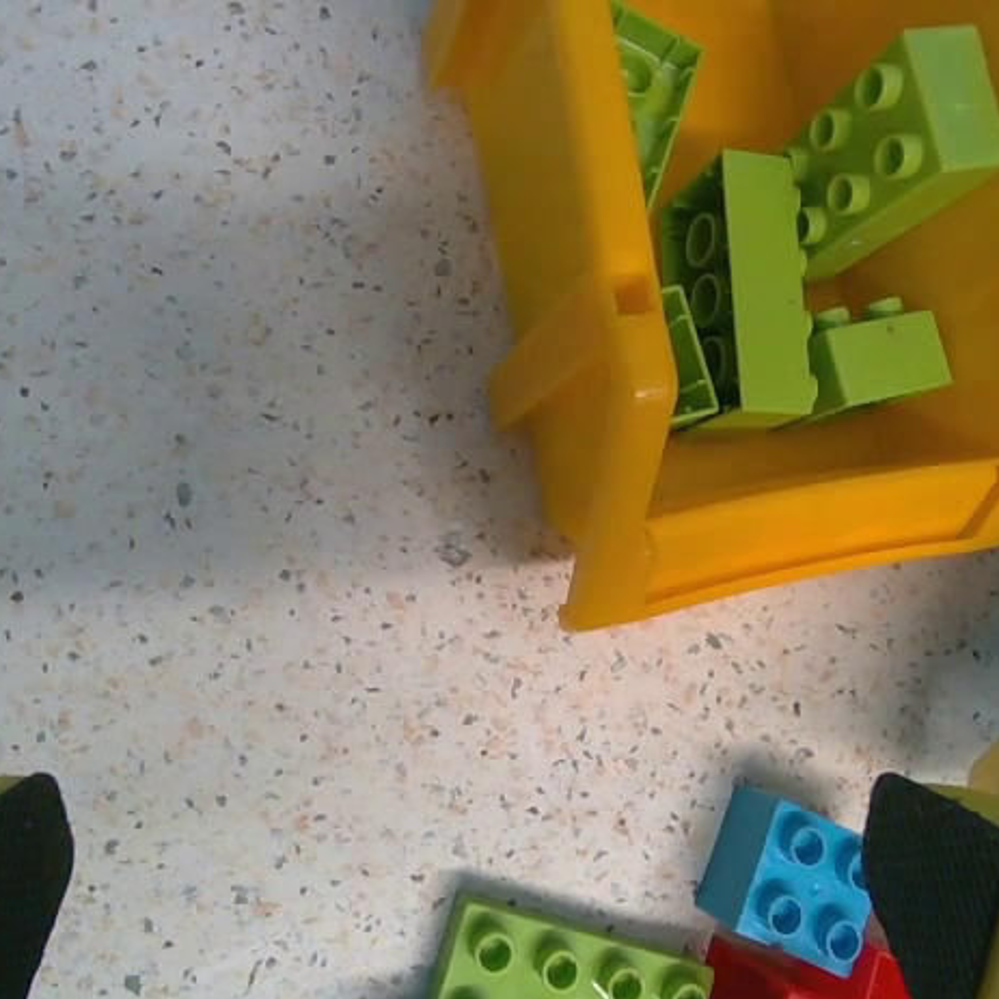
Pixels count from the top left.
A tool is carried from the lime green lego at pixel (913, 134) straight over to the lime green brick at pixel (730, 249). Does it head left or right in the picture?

left

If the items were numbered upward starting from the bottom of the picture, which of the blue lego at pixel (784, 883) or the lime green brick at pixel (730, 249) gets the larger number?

the lime green brick

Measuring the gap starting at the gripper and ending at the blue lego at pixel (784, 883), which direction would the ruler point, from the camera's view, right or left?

right

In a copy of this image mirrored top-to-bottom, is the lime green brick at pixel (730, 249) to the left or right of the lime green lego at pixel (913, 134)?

left

